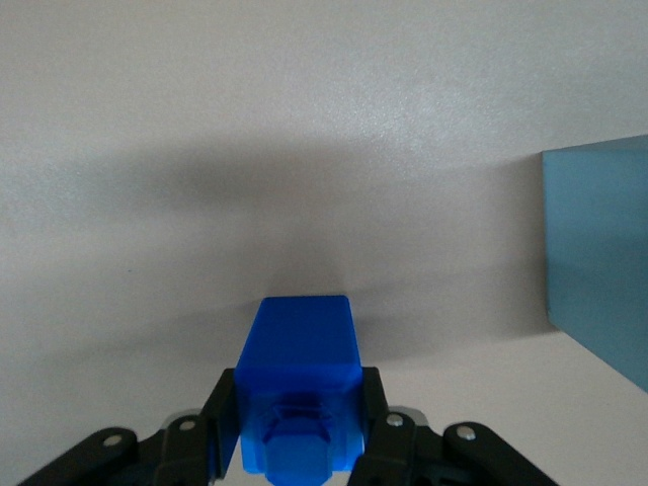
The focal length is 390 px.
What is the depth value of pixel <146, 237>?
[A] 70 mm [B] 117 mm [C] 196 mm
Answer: C
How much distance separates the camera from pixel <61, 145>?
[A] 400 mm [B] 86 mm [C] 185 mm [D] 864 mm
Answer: C
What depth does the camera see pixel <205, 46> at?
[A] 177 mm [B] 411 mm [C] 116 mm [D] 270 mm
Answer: A
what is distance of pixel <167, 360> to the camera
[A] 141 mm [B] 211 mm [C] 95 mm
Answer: B
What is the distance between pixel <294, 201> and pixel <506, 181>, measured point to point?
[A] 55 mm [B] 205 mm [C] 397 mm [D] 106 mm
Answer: D
